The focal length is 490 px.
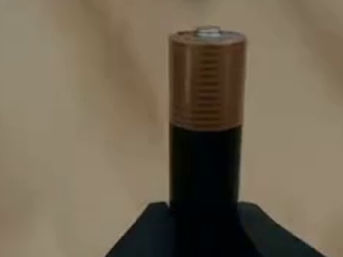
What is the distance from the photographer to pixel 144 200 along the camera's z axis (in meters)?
0.301

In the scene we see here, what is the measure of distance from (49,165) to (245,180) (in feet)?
0.407

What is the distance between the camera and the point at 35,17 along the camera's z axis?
35.9cm

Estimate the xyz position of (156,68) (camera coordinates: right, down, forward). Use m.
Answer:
(-0.011, -0.041, 0.340)

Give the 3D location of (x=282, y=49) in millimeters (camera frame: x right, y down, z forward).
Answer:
(76, -55, 345)

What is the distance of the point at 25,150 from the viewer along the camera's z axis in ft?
1.036

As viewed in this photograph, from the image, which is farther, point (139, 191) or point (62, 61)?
point (62, 61)

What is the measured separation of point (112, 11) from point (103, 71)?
52mm

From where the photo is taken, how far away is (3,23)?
1.172 feet

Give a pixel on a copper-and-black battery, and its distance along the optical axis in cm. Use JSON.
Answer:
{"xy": [204, 120], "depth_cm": 9.1}

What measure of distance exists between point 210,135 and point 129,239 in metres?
0.024

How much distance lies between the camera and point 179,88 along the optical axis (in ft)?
0.301

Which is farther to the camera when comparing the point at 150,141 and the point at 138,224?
the point at 150,141

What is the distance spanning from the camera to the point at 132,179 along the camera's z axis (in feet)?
1.007

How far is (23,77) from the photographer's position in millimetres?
338

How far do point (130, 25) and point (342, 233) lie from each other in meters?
0.199

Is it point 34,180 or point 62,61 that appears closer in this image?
point 34,180

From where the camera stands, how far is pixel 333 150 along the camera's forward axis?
31.4cm
